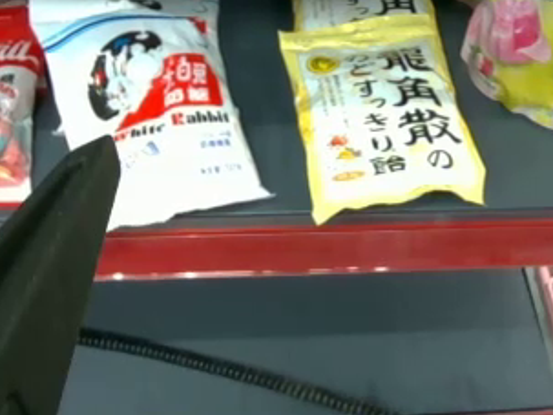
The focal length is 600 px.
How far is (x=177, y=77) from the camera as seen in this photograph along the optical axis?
0.41m

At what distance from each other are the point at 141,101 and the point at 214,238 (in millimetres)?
106

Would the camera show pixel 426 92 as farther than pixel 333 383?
No

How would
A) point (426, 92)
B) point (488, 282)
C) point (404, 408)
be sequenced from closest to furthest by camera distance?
point (426, 92) < point (404, 408) < point (488, 282)

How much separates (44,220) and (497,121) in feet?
1.34

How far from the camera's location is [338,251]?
405mm

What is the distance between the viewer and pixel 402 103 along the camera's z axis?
42.8 centimetres

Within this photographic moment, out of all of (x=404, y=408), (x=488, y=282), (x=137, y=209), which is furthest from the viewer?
(x=488, y=282)

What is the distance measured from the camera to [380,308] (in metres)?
0.74

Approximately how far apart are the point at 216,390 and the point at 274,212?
36.9cm

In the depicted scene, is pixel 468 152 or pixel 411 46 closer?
pixel 468 152

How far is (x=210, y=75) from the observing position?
1.373ft

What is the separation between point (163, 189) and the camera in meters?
0.39

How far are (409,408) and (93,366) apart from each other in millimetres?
369

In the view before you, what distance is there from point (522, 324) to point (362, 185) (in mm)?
438

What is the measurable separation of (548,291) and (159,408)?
484mm

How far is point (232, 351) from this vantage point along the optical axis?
72.5 centimetres

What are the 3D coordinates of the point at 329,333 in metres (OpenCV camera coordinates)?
(0.063, 0.151, 0.730)

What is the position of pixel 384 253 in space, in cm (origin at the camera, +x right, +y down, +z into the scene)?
(7.2, 3.1, 40.6)

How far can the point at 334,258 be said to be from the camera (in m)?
0.41

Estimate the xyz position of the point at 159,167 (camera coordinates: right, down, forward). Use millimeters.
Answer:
(-74, -26, 388)

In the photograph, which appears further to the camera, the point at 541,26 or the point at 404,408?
the point at 404,408

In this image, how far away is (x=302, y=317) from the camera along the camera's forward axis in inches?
29.32
